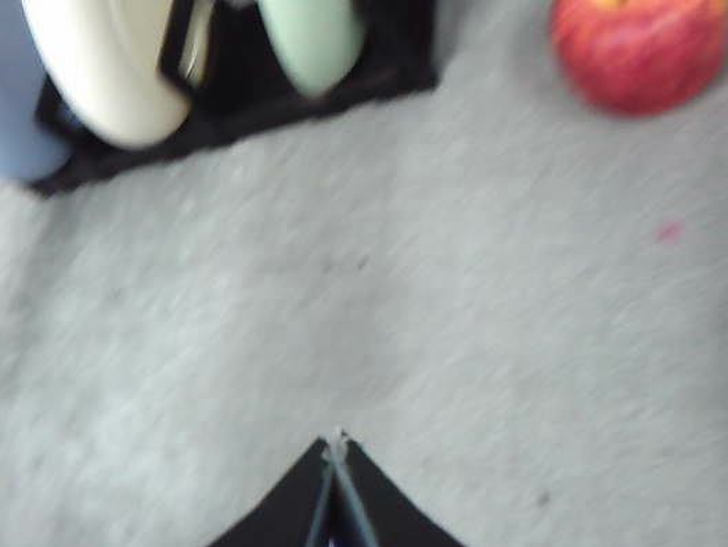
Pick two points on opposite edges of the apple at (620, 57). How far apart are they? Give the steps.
Actual size ≈ 7.0 cm
Endpoints: (559, 57), (724, 57)
Apparent size = 724 - 559 = 165 px
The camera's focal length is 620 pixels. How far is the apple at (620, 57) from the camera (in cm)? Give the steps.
Distance from the camera = focal length × actual size / apparent size = 620 × 7.0 / 165 = 26.3 cm
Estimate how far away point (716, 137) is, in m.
0.287
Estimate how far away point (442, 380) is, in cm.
32.0
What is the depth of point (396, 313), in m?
0.347
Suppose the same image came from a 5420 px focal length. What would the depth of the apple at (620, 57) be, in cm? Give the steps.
Distance from the camera = focal length × actual size / apparent size = 5420 × 7.0 / 165 = 229.9 cm
